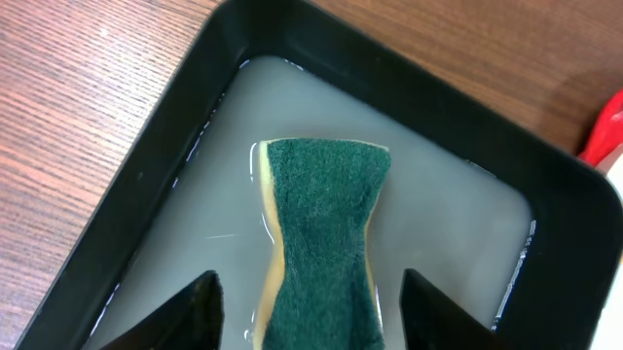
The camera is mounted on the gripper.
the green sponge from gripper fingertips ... 46 mm.
